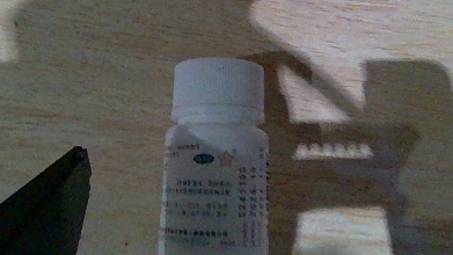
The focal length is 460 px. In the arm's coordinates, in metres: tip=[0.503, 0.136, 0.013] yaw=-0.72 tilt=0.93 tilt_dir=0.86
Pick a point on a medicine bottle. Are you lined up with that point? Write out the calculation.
Medicine bottle: at (216, 174)
Where the gripper would land if lowered vertically: (266, 180)
Offset right in the picture ≈ -0.013 m
Offset up in the picture ≈ 0.001 m
Picture right, in the arm's axes = (cos(yaw), sin(yaw)) = (cos(-0.72), sin(-0.72)) = (0.752, -0.659)
Picture up, in the arm's axes = (-sin(yaw), cos(yaw)) = (0.659, 0.752)
Move = offset right × picture right + offset up × picture up = -0.013 × (0.752, -0.659) + 0.001 × (0.659, 0.752) = (-0.009, 0.009) m
Target = tip + move = (0.503, 0.136) + (-0.009, 0.009) = (0.494, 0.145) m
Length of the move = √((-0.009)² + 0.009²) = 0.013 m
Lined up (within 0.02 m)? 0.013 < 0.02, so yes
